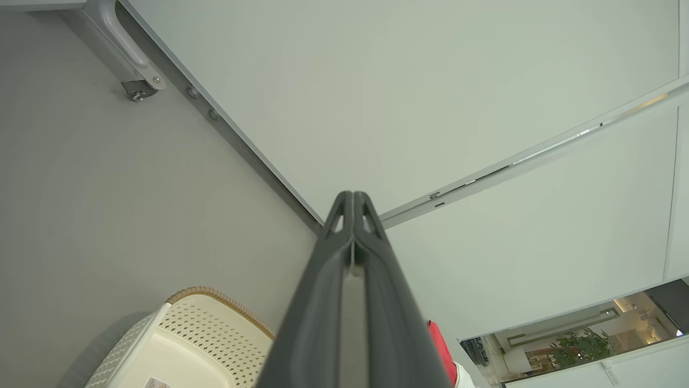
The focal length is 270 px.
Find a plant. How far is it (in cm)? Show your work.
Location: (578, 344)
Edges: (552, 355), (607, 339)
Size in the image = √((607 − 552)² + (355 − 339)²) = 57 px
Real size ≈ 76.9 cm
Distance from the camera = focal length × real size ÷ size in the image = 270 × 76.9 ÷ 57 = 364.3 cm
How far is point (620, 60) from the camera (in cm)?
63.8
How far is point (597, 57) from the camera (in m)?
0.640
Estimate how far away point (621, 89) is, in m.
0.680
